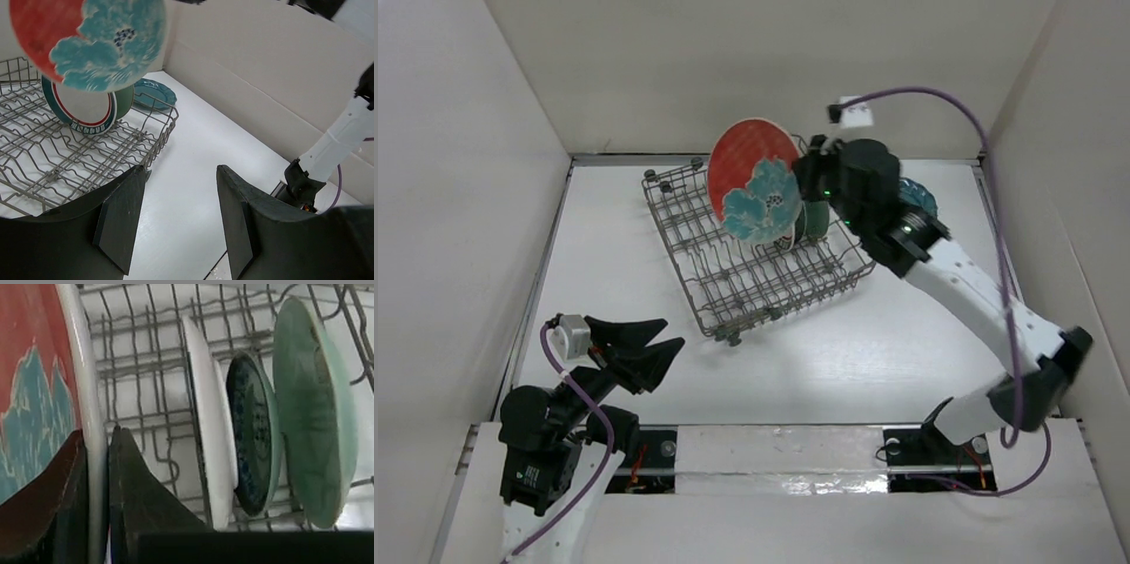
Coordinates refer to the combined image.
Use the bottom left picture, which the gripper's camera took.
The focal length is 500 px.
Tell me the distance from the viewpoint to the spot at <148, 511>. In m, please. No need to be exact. around 0.09 m
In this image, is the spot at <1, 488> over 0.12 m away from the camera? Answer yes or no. yes
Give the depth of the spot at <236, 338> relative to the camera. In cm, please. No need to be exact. around 59 cm
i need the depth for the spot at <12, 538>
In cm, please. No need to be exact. around 7 cm
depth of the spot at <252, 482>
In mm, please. around 427 mm
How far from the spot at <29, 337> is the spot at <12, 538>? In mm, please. around 134 mm
